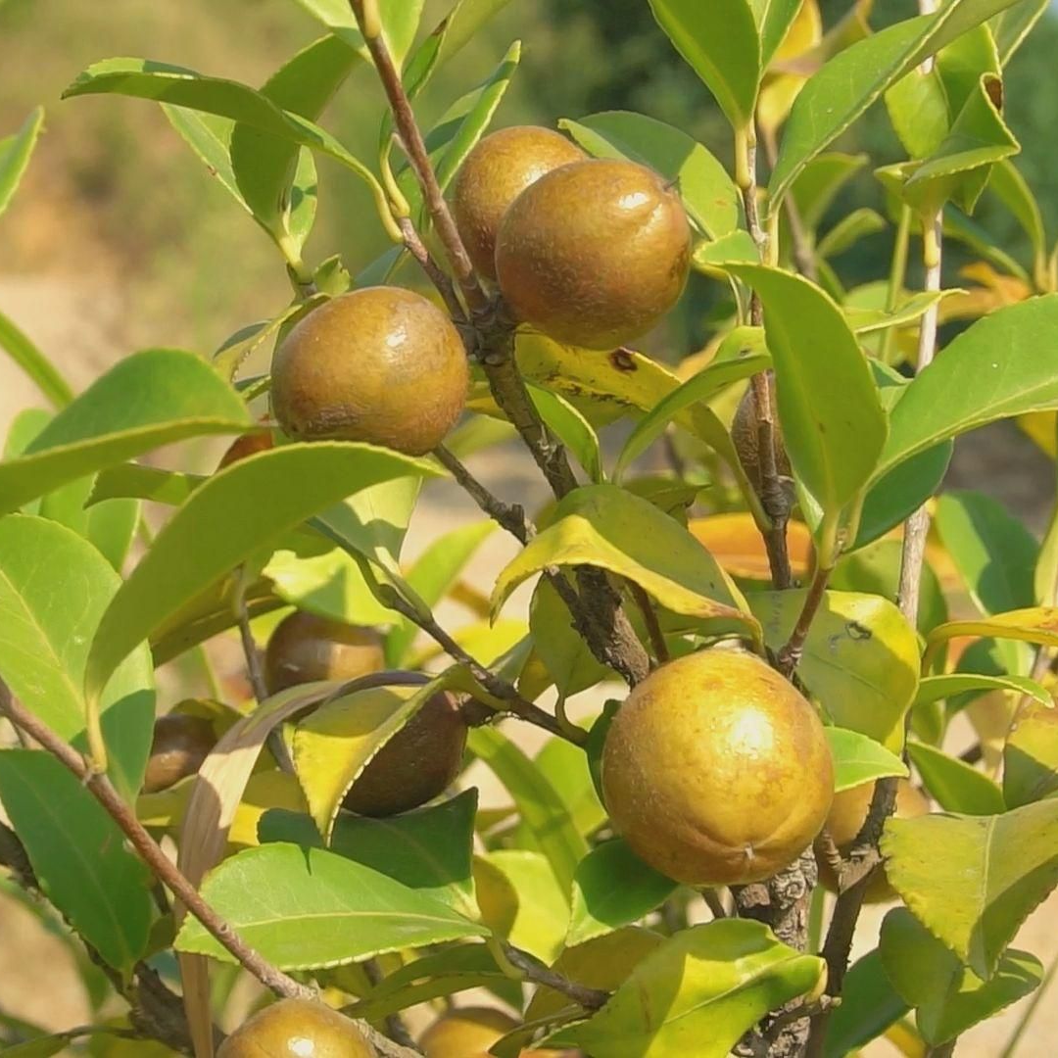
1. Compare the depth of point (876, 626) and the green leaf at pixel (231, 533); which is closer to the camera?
The green leaf at pixel (231, 533).
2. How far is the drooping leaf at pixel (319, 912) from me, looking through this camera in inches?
16.6 inches.
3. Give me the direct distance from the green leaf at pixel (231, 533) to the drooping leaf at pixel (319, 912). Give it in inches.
3.2 inches.
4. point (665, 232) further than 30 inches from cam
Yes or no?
No.
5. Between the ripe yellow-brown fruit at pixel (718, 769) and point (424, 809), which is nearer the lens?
The ripe yellow-brown fruit at pixel (718, 769).
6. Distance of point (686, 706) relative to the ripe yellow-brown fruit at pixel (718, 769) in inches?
0.5 inches.
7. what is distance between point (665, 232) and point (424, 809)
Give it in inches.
5.1 inches.
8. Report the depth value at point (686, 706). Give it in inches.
15.5 inches.
